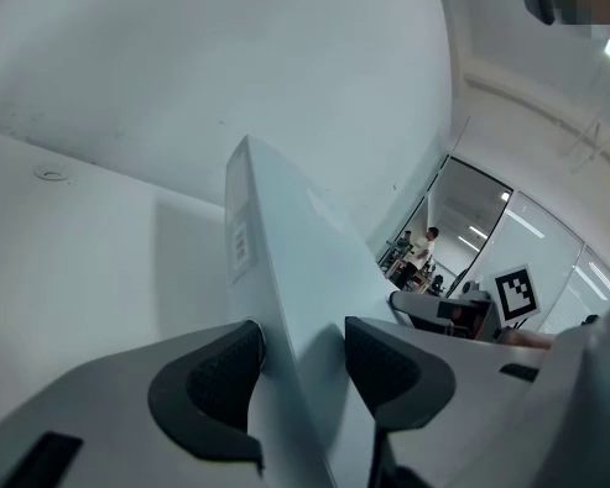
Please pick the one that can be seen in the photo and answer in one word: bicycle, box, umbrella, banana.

Box

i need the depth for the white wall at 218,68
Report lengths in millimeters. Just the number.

299

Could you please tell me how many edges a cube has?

Twelve edges

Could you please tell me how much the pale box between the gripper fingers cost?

I'm afraid the photo can't tell me what the box cost.

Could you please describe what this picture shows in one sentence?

A gripper with two dark-padded fingers is positioned around a pale box with a label on its side, with white surfaces around it and a person visible in the background through an opening.

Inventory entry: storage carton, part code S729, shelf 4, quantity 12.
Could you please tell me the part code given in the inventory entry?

The part code is S729.

